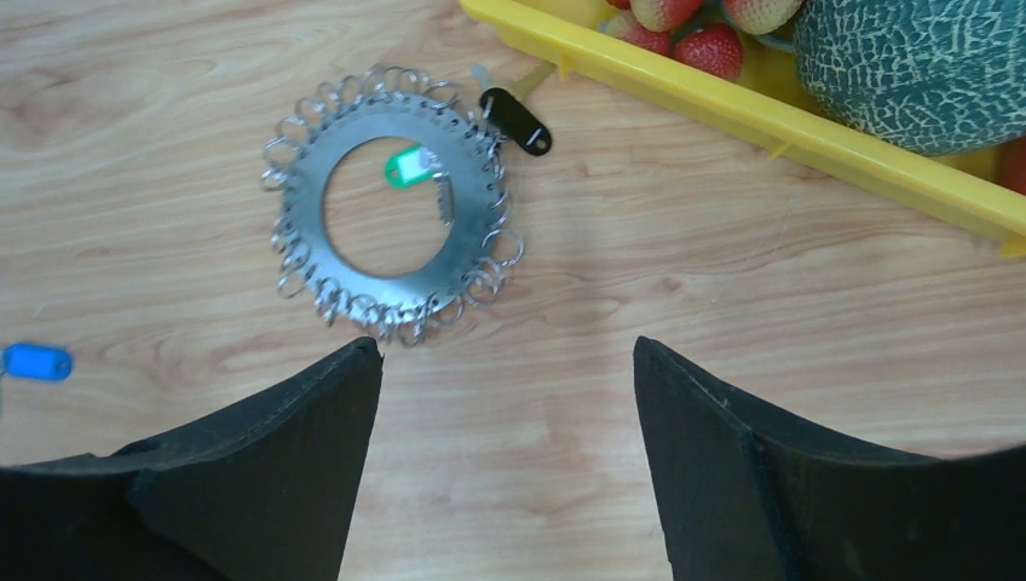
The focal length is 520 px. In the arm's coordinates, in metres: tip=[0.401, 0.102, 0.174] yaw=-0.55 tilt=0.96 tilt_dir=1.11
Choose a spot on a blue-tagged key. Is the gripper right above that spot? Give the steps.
Blue-tagged key: pixel (33, 362)
Going straight down, the gripper lands at: (535, 340)
Gap right in the picture ≈ -0.334 m
Gap up in the picture ≈ -0.015 m
Picture right, in the arm's axes = (cos(yaw), sin(yaw)) = (cos(-0.55), sin(-0.55)) = (0.853, -0.523)
Picture up, in the arm's axes = (-sin(yaw), cos(yaw)) = (0.523, 0.853)
Move = gap right * picture right + gap up * picture up = -0.334 * (0.853, -0.523) + (-0.015) * (0.523, 0.853) = (-0.293, 0.162) m
Target = tip + move = (0.401, 0.102) + (-0.293, 0.162) = (0.108, 0.264) m
Length of the move = sqrt((-0.293)^2 + 0.162^2) = 0.335 m
Lined up (within 0.02 m)? 0.335 >= 0.02, so no
